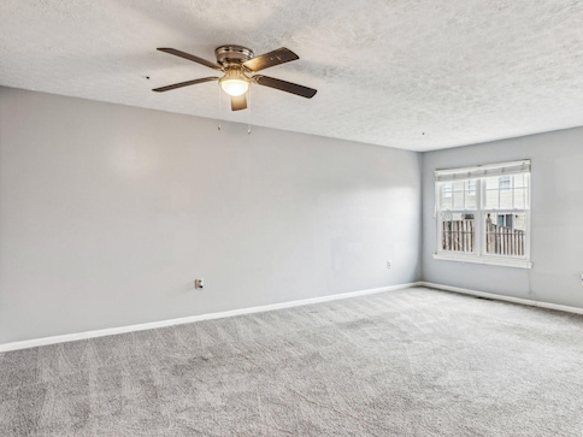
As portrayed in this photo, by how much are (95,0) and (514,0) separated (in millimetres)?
2376

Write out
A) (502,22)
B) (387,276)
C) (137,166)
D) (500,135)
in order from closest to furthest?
(502,22) < (137,166) < (500,135) < (387,276)

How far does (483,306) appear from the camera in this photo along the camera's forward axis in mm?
5223

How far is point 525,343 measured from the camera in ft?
12.1

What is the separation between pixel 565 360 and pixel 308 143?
397 cm

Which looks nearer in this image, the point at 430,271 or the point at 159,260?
the point at 159,260

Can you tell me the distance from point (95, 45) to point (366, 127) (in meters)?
3.30

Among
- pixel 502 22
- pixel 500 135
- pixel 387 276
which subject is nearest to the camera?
pixel 502 22

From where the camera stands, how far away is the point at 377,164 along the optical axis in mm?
6382

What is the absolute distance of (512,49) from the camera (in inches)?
108

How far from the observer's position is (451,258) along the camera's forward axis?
6409 millimetres

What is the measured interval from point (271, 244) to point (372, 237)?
1.91m

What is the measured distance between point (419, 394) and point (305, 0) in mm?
2644

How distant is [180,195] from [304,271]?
6.66 feet

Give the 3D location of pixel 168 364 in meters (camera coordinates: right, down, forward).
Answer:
(-1.04, 1.24, 3.33)

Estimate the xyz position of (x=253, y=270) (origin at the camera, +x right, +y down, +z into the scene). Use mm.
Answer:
(-488, 684, 5119)

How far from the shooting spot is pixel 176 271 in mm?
4586

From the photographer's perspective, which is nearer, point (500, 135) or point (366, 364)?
point (366, 364)

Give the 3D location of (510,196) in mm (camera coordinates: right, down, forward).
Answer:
(3267, -322, 5616)

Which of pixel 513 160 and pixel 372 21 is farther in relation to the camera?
pixel 513 160

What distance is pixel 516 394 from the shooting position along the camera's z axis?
8.61 ft

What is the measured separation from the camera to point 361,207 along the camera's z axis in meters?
6.19

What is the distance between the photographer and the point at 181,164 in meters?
4.64
